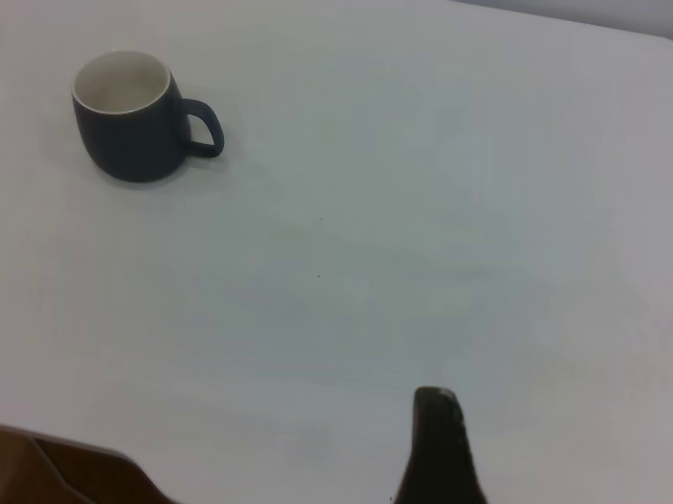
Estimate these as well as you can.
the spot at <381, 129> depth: 63.2 cm
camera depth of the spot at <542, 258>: 55.4 cm
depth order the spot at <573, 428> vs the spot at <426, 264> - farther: the spot at <426, 264>
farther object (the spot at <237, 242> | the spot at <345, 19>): the spot at <345, 19>
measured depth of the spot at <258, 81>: 66.4 cm
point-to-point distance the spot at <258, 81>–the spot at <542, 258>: 33.5 cm
